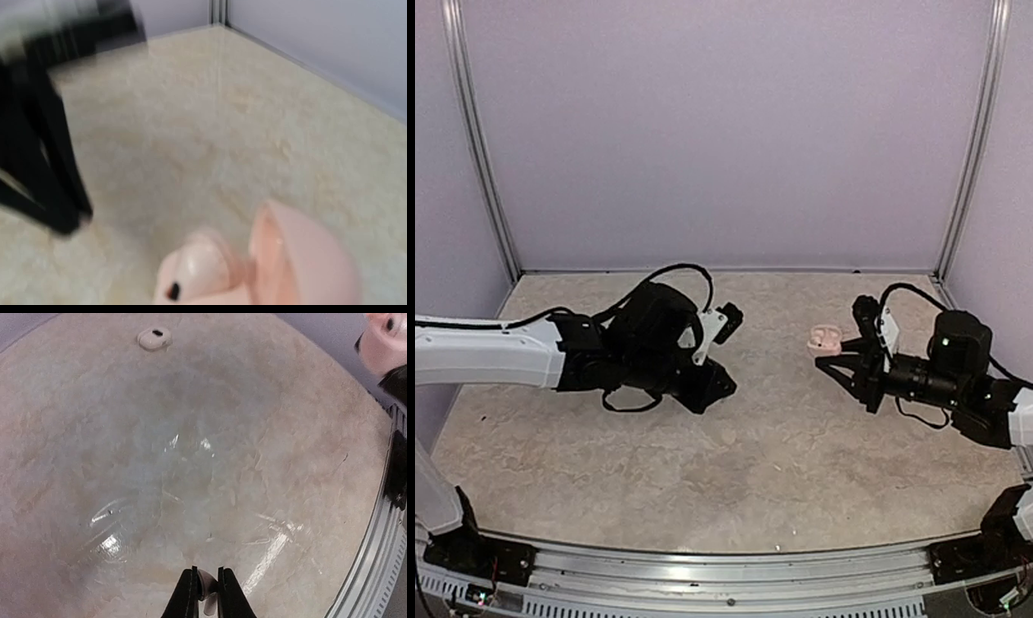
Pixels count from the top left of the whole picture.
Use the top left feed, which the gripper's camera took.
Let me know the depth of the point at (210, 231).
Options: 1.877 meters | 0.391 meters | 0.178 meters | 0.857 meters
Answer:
0.391 meters
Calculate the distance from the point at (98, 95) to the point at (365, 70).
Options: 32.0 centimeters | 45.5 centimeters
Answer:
45.5 centimeters
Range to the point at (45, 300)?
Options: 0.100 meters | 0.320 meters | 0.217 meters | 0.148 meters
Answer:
0.320 meters
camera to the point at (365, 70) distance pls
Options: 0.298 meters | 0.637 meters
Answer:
0.637 meters
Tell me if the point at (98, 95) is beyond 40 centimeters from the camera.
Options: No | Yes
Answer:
Yes
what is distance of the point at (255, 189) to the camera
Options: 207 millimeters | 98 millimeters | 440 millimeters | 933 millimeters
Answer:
440 millimeters
